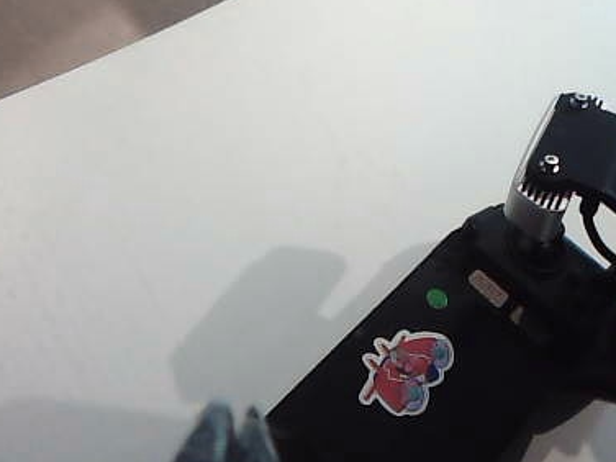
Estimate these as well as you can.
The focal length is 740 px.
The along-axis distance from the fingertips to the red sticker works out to eighteen centimetres.
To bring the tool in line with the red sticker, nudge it right.
